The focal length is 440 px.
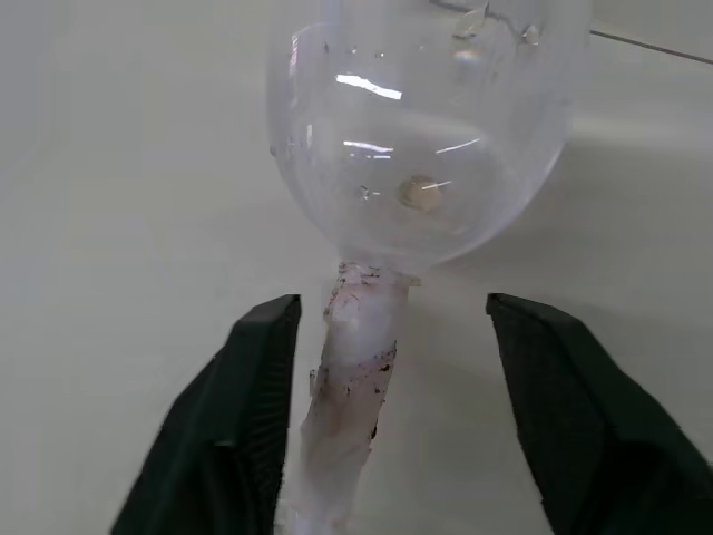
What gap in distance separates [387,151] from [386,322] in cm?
5.2

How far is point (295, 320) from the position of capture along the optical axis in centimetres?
9.3

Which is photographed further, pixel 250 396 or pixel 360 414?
pixel 360 414

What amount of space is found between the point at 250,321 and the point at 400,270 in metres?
0.038

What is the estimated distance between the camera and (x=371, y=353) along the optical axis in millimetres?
91

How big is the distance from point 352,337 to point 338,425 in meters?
0.019

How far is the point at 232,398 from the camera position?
0.062 m

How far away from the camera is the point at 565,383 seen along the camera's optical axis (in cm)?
6.9

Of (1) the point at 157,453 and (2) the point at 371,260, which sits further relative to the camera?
(2) the point at 371,260

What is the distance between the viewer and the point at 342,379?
91 millimetres

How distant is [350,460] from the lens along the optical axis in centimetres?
9.3

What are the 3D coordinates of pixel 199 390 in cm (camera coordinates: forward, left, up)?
(6.7, 2.3, -1.9)

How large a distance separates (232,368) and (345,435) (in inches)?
1.44

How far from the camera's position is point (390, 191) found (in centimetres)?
11.4

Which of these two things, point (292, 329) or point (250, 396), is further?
point (292, 329)

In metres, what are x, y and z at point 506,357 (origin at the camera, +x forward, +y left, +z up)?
(0.098, -0.035, -0.020)

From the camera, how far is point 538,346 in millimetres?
80

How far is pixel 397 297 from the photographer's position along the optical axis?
9.3cm

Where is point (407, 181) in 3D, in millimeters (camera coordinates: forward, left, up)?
(115, -15, 22)
